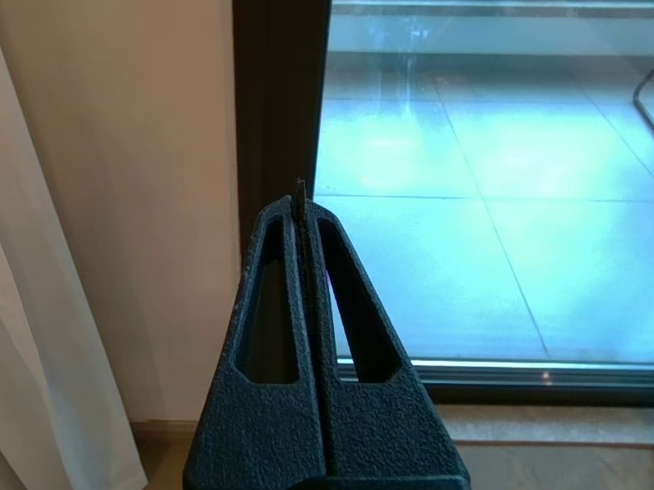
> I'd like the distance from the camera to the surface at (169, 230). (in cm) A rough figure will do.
Depth: 63 centimetres.
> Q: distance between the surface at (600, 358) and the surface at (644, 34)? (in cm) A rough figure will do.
My estimate is 73 centimetres.
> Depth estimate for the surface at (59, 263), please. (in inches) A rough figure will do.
It's about 21 inches away.
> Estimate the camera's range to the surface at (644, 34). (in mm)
About 674 millimetres.
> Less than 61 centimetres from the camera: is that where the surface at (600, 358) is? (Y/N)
N.
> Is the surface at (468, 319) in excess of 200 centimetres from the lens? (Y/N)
N.
